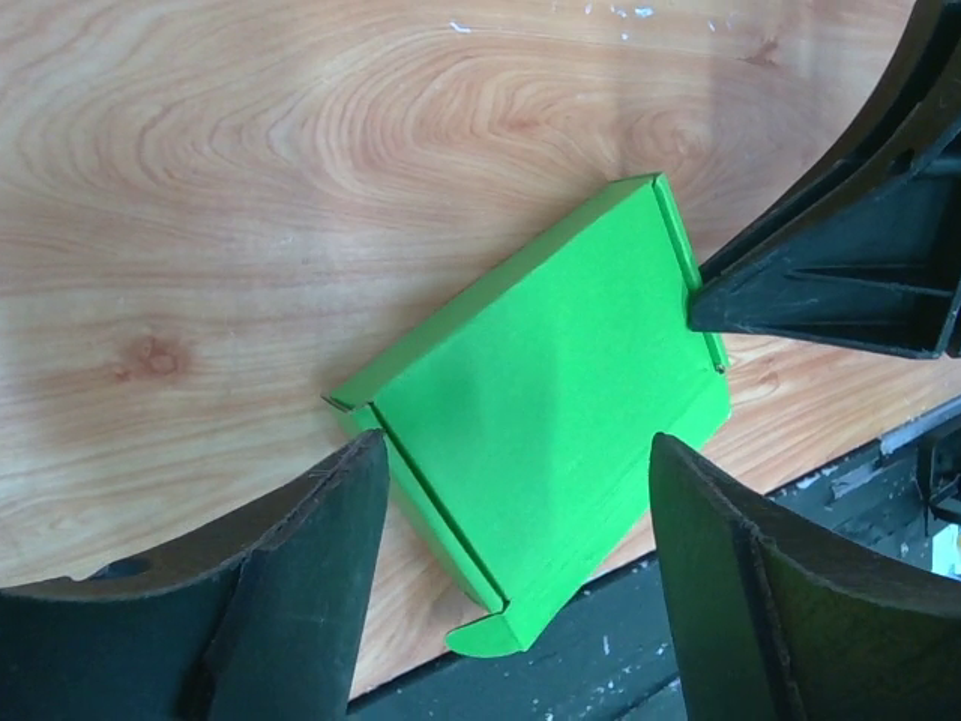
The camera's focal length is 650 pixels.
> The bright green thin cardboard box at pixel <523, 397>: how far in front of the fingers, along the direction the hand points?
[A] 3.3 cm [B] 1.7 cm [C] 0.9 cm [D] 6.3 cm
[A]
